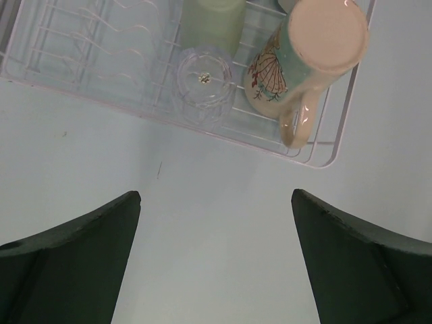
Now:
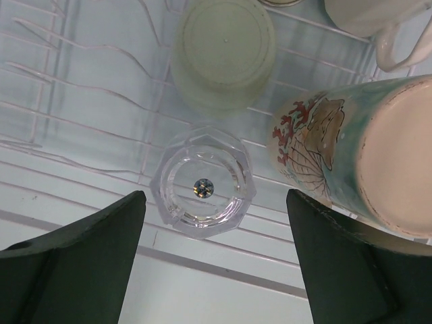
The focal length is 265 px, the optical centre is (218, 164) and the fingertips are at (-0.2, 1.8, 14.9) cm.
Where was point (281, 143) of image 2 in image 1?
[253, 70]
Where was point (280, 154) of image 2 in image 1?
[253, 78]
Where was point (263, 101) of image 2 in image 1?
[241, 52]
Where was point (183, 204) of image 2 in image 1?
[192, 89]
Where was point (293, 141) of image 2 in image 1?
[260, 59]
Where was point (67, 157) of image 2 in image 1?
[96, 99]
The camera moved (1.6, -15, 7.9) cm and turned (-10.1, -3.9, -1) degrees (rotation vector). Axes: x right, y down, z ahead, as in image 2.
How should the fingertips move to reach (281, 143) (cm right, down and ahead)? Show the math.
Same point in image 1: (253, 70)
Lens distortion: small
Corrected for the turn = (253, 70) rotated by (10.1, 3.9, 1) degrees = (278, 13)
Shift in y = 13 - 143 = -130 px
Pixels from centre = 13 - 164 = -151 px
Depth = (focal length · move down - pixels from centre · move ahead) / shift = (265 · (-15) - (-151) · 7.9) / (-130) = (-3975 - (-1192.9)) / (-130) = -2782.1 / (-130) = 21.4 cm
Right of the camera = (x - centre x) · depth / focal length = (281 - 218) · 21.4 / 265 = 5.1 cm
Down from the camera = (y - centre y) · depth / focal length = (143 - 164) · 21.4 / 265 = -1.7 cm
From the fingertips = (right, down, depth) - fingertips = (5.1, -1.7, 21.4) - (-0.2, 1.8, 14.9) = (5.3, -3.5, 6.5) cm
Would closing now pinch that exact spot? no
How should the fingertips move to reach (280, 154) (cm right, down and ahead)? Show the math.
Same point in image 1: (253, 78)
Lens distortion: small
Corrected for the turn = (253, 78) rotated by (10.1, 3.9, 1) degrees = (277, 22)
Shift in y = 22 - 154 = -132 px
Pixels from centre = 22 - 164 = -142 px
Depth = (focal length · move down - pixels from centre · move ahead) / shift = (265 · (-15) - (-142) · 7.9) / (-132) = (-3975 - (-1121.8)) / (-132) = -2853.2 / (-132) = 21.6 cm
Right of the camera = (x - centre x) · depth / focal length = (280 - 218) · 21.6 / 265 = 5.1 cm
Down from the camera = (y - centre y) · depth / focal length = (154 - 164) · 21.6 / 265 = -0.8 cm
From the fingertips = (right, down, depth) - fingertips = (5.1, -0.8, 21.6) - (-0.2, 1.8, 14.9) = (5.3, -2.6, 6.7) cm
Would closing now pinch that exact spot? no
